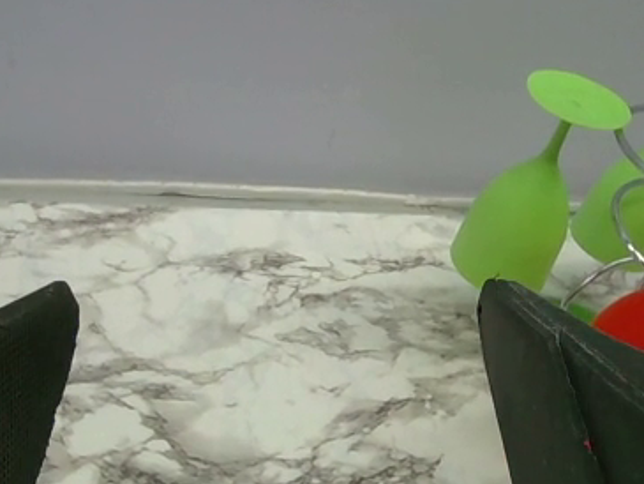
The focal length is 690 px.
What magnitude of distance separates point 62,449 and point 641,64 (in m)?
0.652

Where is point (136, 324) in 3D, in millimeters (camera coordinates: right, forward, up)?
(-153, 571, -67)

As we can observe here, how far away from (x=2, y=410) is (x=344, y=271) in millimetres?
554

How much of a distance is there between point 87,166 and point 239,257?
18.4 cm

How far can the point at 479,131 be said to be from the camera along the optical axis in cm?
73.9

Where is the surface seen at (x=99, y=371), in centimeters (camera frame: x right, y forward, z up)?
(-17.0, 53.0, -9.9)

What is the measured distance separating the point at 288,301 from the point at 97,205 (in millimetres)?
211

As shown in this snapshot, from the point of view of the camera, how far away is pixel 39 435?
128 mm

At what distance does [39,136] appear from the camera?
2.142 feet

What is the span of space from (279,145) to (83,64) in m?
0.205

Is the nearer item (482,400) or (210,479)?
(210,479)

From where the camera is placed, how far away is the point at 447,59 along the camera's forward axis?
0.671 m

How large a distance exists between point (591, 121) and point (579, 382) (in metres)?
0.408

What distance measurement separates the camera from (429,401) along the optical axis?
56.9 centimetres

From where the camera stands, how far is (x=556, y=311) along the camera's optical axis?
0.398ft

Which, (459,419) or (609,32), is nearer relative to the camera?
(459,419)

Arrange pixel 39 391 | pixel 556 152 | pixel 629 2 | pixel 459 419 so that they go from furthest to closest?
pixel 629 2
pixel 459 419
pixel 556 152
pixel 39 391

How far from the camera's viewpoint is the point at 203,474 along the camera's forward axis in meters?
0.486

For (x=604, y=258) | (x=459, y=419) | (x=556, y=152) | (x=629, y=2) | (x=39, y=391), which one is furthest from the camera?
(x=629, y=2)

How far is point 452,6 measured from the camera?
0.632 meters

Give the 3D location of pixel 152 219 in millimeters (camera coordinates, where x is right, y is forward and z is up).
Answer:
(-163, 664, 21)

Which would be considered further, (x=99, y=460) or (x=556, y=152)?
(x=556, y=152)

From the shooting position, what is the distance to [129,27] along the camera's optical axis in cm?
59.2
